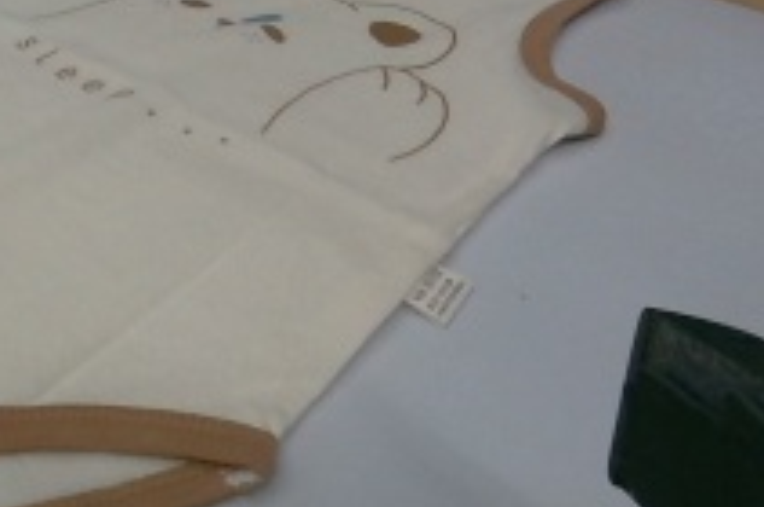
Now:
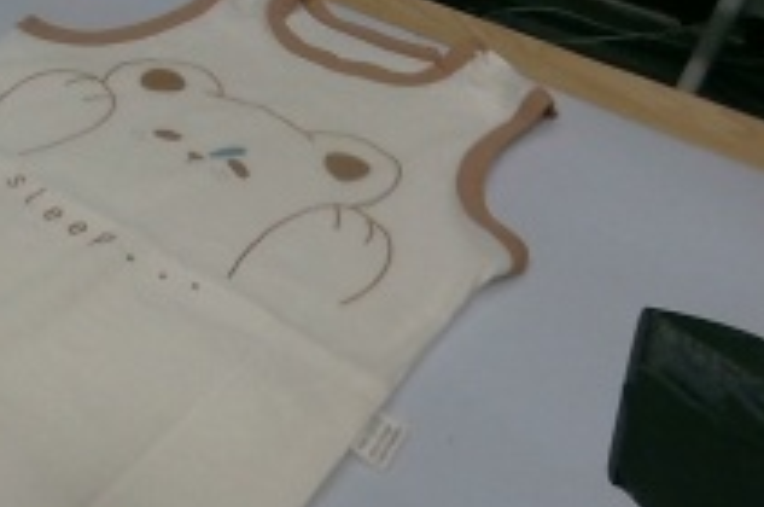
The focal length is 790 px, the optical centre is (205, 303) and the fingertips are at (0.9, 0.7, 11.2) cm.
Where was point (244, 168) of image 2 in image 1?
[280, 33]
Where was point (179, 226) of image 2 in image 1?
[206, 85]
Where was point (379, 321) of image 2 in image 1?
[435, 176]
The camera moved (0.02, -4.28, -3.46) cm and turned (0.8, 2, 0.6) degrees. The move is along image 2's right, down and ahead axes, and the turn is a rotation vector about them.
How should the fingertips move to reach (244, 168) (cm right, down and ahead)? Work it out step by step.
Match in image 1: (280, 33)
Lens distortion: small
Corrected for the turn = (280, 33) rotated by (-0.8, -2, -0.6) degrees = (249, 45)
Parallax in y = 45 − 168 = -123 px
Pixels from centre = 45 − 303 = -258 px
Depth = (focal length × move down − pixels from centre × move ahead) ÷ parallax = (790 × (-4.28) − (-258) × (-3.46)) ÷ (-123) = (-3381.2 − 892.68) ÷ (-123) = -4273.88 ÷ (-123) = 34.7 cm
Right of the camera = (x − centre x) × depth ÷ focal length = (244 − 205) × 34.7 ÷ 790 = 1.7 cm
Down from the camera = (y − centre y) × depth ÷ focal length = (168 − 303) × 34.7 ÷ 790 = -5.9 cm
Offset = (right, down, depth) − fingertips = (1.7, -5.9, 34.7) − (0.9, 0.7, 11.2) = (0.8, -6.6, 23.5) cm
Between the fingers? no
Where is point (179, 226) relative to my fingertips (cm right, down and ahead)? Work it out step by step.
Match in image 1: (206, 85)
Lens distortion: small
Corrected for the turn = (206, 85) rotated by (-0.8, -2, -0.6) degrees = (176, 97)
Parallax in y = 97 − 226 = -129 px
Pixels from centre = 97 − 303 = -206 px
Depth = (focal length × move down − pixels from centre × move ahead) ÷ parallax = (790 × (-4.28) − (-206) × (-3.46)) ÷ (-129) = (-3381.2 − 712.76) ÷ (-129) = -4093.96 ÷ (-129) = 31.7 cm
Right of the camera = (x − centre x) × depth ÷ focal length = (179 − 205) × 31.7 ÷ 790 = -1.0 cm
Down from the camera = (y − centre y) × depth ÷ focal length = (226 − 303) × 31.7 ÷ 790 = -3.1 cm
Offset = (right, down, depth) − fingertips = (-1.0, -3.1, 31.7) − (0.9, 0.7, 11.2) = (-1.9, -3.8, 20.5) cm
Between the fingers? no
